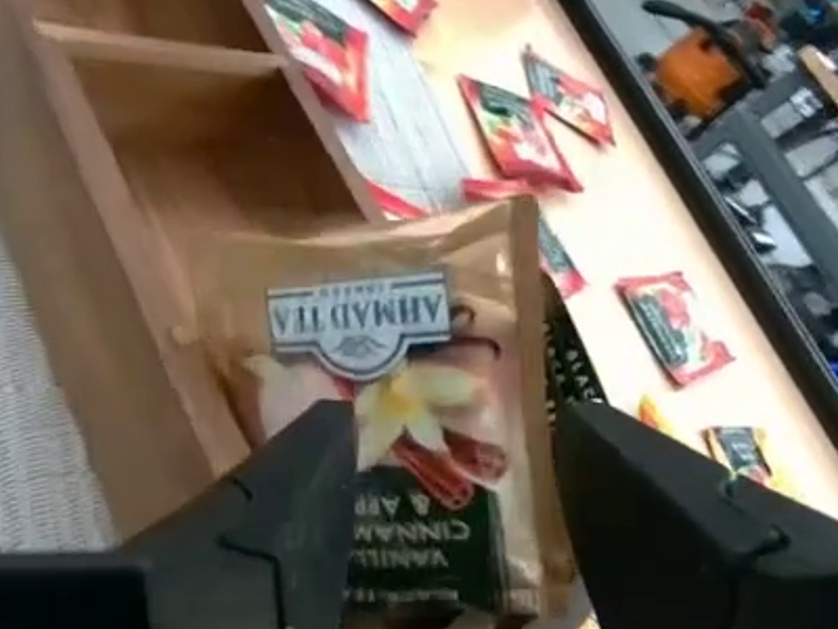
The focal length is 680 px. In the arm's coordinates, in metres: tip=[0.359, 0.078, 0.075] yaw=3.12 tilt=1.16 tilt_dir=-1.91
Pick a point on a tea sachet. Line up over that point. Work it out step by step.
Tea sachet: at (388, 411)
Where the gripper would land: (433, 429)
Offset right in the picture ≈ -0.004 m
Offset up in the picture ≈ 0.005 m
Picture right, in the arm's axes = (cos(yaw), sin(yaw)) = (cos(3.12), sin(3.12)) = (-1.000, 0.022)
Picture up, in the arm's axes = (-sin(yaw), cos(yaw)) = (-0.022, -1.000)
Move = offset right * picture right + offset up * picture up = -0.004 * (-1.000, 0.022) + 0.005 * (-0.022, -1.000) = (0.004, -0.005) m
New position = tip + move = (0.359, 0.078) + (0.004, -0.005) = (0.363, 0.073) m
Length of the move = sqrt(0.004^2 + (-0.005)^2) = 0.006 m
Already lined up (within 0.02 m)? 0.006 < 0.02, so yes
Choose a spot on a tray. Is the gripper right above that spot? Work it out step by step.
Tray: at (116, 191)
Where the gripper would land: (433, 429)
Offset right in the picture ≈ -0.057 m
Offset up in the picture ≈ 0.047 m
Picture right, in the arm's axes = (cos(yaw), sin(yaw)) = (cos(3.12), sin(3.12)) = (-1.000, 0.022)
Picture up, in the arm's axes = (-sin(yaw), cos(yaw)) = (-0.022, -1.000)
Move = offset right * picture right + offset up * picture up = -0.057 * (-1.000, 0.022) + 0.047 * (-0.022, -1.000) = (0.056, -0.048) m
New position = tip + move = (0.359, 0.078) + (0.056, -0.048) = (0.415, 0.030) m
Length of the move = sqrt(0.056^2 + (-0.048)^2) = 0.074 m
Lined up (within 0.02 m)? 0.074 >= 0.02, so no
